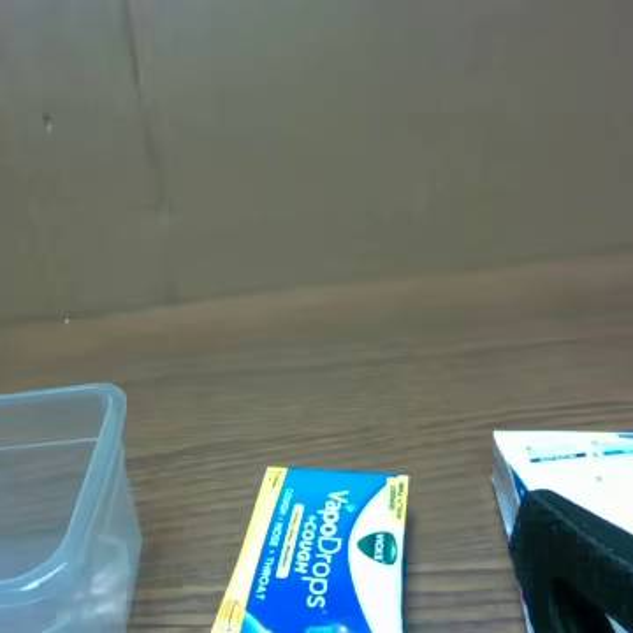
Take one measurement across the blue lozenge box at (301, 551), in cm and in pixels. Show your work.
Actual size ≈ 7.7 cm
Endpoints: (242, 549), (403, 557)
Size in the image = √((403 - 242)² + (557 - 549)²) = 161 px
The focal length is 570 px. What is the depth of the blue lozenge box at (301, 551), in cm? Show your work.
Distance from the camera = focal length · actual size / size in the image = 570 · 7.7 / 161 = 27.3 cm
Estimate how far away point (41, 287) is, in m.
0.645
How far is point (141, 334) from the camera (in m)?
0.586
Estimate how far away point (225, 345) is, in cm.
54.1
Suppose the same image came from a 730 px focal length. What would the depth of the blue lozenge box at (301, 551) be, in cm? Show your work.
Distance from the camera = focal length · actual size / size in the image = 730 · 7.7 / 161 = 34.9 cm
